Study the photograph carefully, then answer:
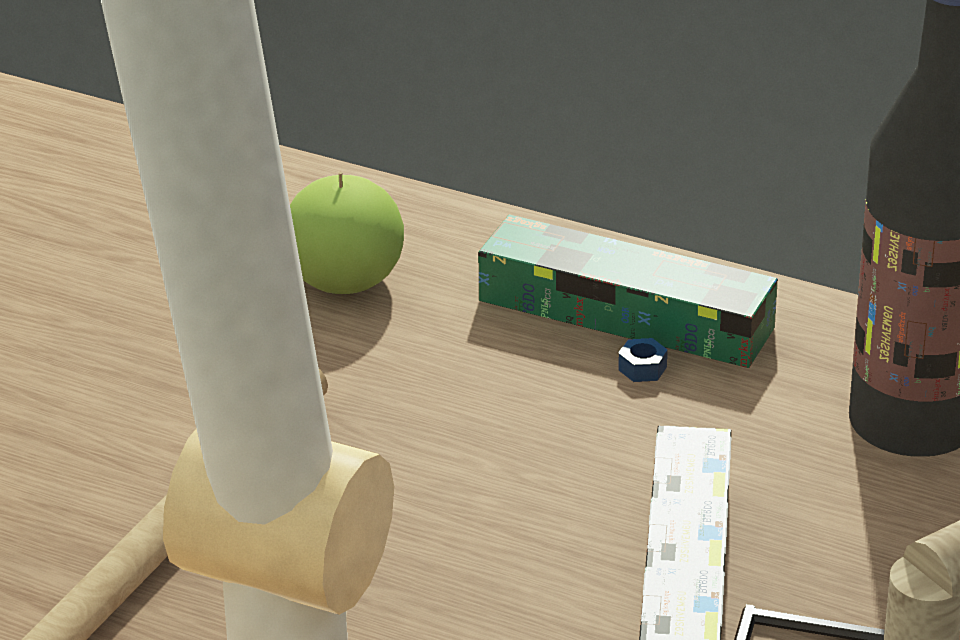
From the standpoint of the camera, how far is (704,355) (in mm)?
1750

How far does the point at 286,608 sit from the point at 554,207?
7.513 ft

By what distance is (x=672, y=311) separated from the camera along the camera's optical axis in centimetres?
174.2

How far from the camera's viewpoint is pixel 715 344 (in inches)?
68.56

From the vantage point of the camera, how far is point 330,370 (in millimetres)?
1744

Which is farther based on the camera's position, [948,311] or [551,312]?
[551,312]

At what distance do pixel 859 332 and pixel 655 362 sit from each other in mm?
134

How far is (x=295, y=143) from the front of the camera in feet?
12.25

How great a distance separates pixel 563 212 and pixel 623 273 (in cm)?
183.9

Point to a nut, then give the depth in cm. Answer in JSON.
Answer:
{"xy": [642, 360], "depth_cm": 172.6}

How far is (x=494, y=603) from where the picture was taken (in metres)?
1.57

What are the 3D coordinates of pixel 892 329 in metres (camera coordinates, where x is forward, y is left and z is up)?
(1.626, -0.233, -0.005)

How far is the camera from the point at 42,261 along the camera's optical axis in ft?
6.05

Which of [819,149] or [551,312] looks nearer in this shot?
[551,312]

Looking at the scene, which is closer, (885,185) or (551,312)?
(885,185)

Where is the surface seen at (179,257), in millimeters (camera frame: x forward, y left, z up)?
(1192, 124, 26)

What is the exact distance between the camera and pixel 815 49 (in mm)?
3922

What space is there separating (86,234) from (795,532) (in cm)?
53.2
